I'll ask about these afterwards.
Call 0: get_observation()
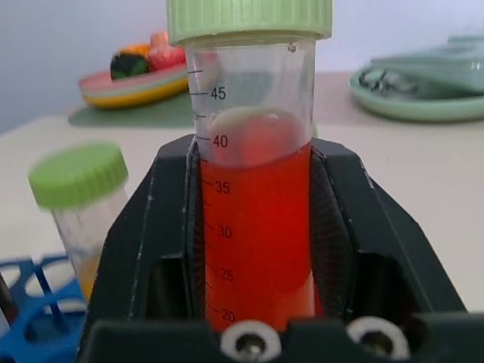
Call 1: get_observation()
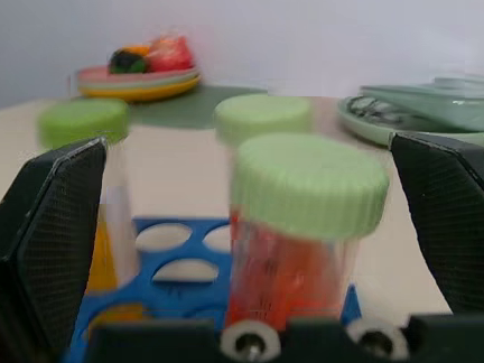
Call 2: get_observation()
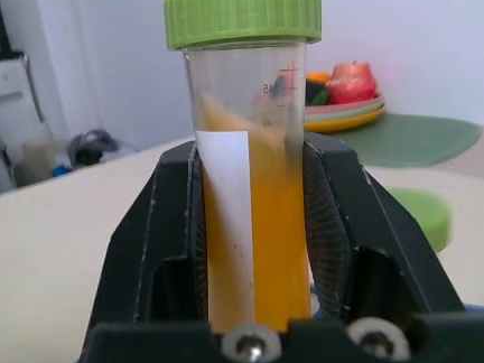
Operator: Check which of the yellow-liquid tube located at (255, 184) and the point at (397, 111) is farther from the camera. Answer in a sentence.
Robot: Measured from the camera, the farther of the yellow-liquid tube located at (255, 184) and the point at (397, 111) is the point at (397, 111).
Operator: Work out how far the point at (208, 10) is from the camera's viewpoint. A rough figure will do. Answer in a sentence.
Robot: From where the picture was taken, the point at (208, 10) is about 7 centimeters away.
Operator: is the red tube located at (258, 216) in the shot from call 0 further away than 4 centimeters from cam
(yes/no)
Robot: yes
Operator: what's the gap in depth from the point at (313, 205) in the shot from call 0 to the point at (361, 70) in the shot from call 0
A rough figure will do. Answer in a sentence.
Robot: Subtracting the depth of the point at (313, 205) in the shot from call 0 from that of the point at (361, 70) in the shot from call 0 gives 41 centimeters.
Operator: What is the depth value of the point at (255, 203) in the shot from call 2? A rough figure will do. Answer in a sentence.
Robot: The camera sees the point at (255, 203) in the shot from call 2 at a depth of 9 centimeters.
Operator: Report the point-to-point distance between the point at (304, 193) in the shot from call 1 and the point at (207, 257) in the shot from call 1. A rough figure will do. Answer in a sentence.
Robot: The actual distance between the point at (304, 193) in the shot from call 1 and the point at (207, 257) in the shot from call 1 is close to 12 centimeters.
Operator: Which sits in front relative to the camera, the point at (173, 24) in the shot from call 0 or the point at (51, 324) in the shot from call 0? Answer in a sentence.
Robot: Between the point at (173, 24) in the shot from call 0 and the point at (51, 324) in the shot from call 0, the one that comes first in depth is the point at (173, 24) in the shot from call 0.
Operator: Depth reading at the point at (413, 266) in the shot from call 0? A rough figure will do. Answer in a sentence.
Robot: Measured from the camera, the point at (413, 266) in the shot from call 0 is 7 centimeters away.
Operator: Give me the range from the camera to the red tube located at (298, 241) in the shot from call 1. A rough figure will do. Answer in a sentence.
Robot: Judging by eye, the red tube located at (298, 241) in the shot from call 1 is 10 centimeters from the camera.
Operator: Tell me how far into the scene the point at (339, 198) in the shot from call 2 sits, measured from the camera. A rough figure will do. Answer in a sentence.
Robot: Measured from the camera, the point at (339, 198) in the shot from call 2 is 7 centimeters away.
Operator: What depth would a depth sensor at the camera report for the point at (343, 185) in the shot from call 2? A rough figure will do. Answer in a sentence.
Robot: The image puts the point at (343, 185) in the shot from call 2 at a depth of 8 centimeters.
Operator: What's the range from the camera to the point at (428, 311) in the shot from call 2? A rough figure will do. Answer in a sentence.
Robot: The camera is separated from the point at (428, 311) in the shot from call 2 by 7 centimeters.
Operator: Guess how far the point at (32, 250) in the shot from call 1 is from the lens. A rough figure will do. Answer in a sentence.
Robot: The point at (32, 250) in the shot from call 1 is at a depth of 6 centimeters.
